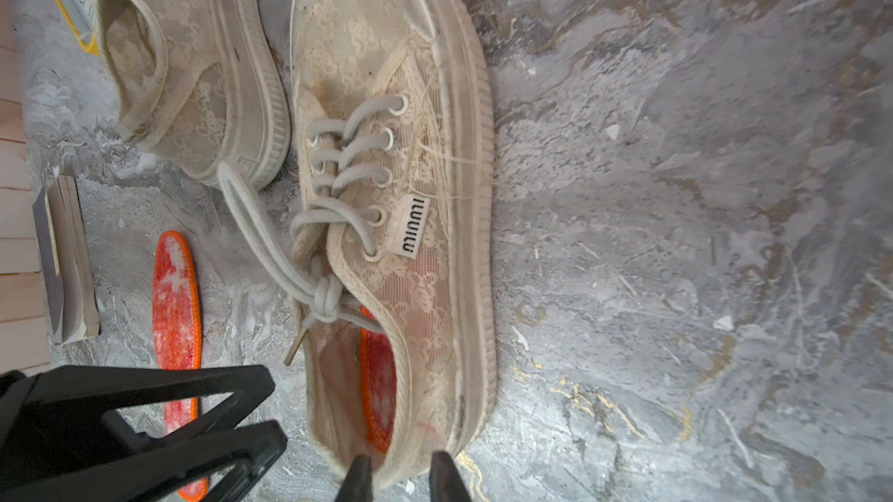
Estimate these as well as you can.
Question: If the photo were rotated 90 degrees clockwise, which would be further left: the orange insole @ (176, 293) or the shoe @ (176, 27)?
Answer: the orange insole

Question: Suppose the shoe and the orange insole traded spots. Would the shoe then be farther from the camera than the orange insole?
Answer: yes

Question: Which fits the blank to make this false, farther from or closer to: 'the shoe is ___ the camera than the orange insole'?
Answer: farther from

Question: If the gripper needs to reach the orange insole, does it go left or right from the camera's viewpoint?
Answer: left

